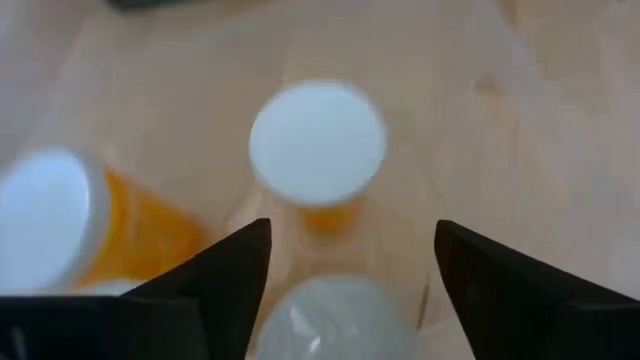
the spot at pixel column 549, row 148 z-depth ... 18.0 cm
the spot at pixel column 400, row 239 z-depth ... 16.5 cm
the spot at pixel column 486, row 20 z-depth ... 21.0 cm
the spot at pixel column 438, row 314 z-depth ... 15.3 cm
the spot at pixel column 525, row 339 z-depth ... 6.3 cm
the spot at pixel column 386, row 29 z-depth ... 20.9 cm
